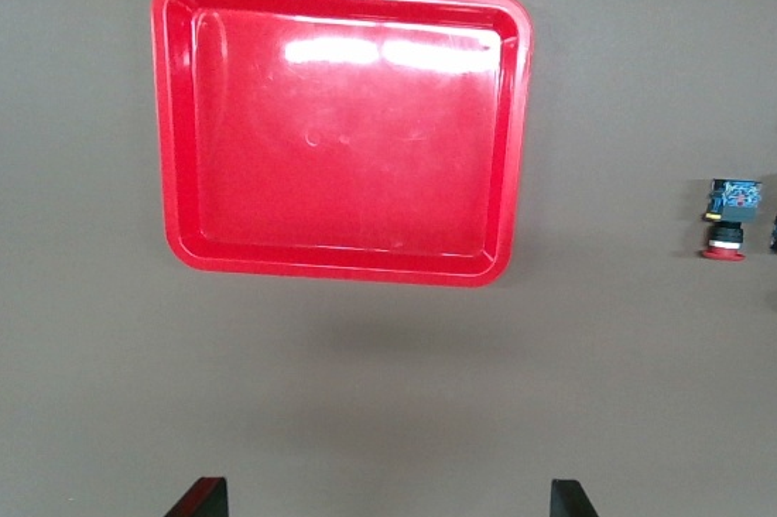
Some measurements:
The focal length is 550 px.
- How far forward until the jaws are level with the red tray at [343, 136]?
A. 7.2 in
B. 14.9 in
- B. 14.9 in
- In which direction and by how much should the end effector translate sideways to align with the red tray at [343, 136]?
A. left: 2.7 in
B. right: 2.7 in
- A. left: 2.7 in
